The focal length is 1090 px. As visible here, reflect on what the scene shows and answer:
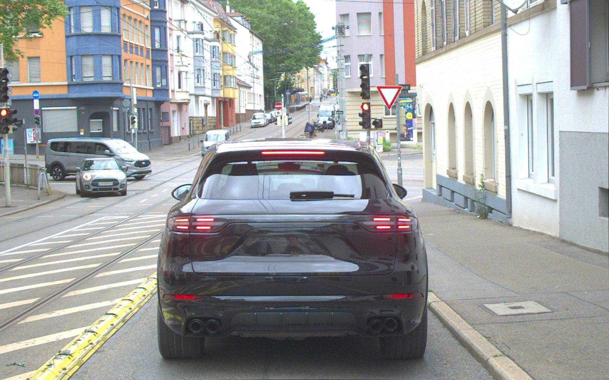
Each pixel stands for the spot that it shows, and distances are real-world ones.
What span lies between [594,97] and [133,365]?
29.8ft

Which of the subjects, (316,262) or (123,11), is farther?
(123,11)

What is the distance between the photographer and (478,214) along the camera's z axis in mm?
25504

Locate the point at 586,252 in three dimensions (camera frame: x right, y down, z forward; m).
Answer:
(3.95, 0.92, 15.13)

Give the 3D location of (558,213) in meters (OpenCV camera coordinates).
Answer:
(4.21, 0.45, 17.91)

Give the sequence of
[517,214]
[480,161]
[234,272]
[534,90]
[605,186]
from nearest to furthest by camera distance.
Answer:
[234,272]
[605,186]
[534,90]
[517,214]
[480,161]

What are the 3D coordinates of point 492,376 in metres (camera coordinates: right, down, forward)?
(1.34, 1.33, 7.67)

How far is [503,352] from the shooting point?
8090mm

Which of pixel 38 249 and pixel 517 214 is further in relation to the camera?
pixel 517 214

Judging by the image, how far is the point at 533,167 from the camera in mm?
19989

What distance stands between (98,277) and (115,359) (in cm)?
628

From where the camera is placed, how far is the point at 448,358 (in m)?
8.30

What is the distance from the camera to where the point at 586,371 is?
7.22 metres

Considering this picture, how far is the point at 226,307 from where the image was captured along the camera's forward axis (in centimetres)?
724

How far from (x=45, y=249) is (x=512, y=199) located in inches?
359

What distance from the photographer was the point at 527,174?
20100 mm

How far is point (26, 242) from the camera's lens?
21.1 meters

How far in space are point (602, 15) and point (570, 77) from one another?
67.1 inches

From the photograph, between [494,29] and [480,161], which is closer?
[494,29]

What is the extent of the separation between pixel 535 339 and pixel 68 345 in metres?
3.79

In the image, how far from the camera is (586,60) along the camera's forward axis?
593 inches

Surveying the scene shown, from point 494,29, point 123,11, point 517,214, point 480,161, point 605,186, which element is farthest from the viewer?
point 123,11

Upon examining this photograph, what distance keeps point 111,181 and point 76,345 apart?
31562 millimetres
